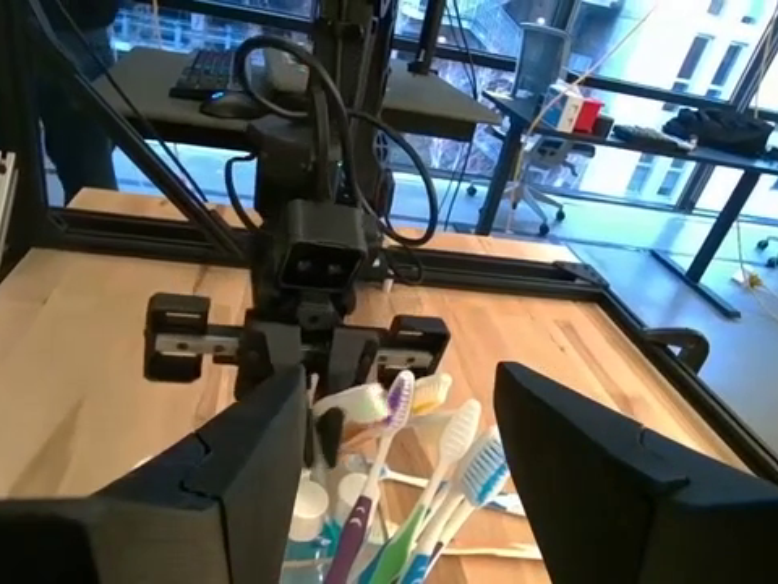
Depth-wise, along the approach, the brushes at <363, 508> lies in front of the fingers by 10.7 centimetres.
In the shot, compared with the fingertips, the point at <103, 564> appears lower.
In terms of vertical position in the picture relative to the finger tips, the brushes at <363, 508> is further down.
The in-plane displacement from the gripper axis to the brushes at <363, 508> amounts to 0.9 centimetres left and 13.4 centimetres down.
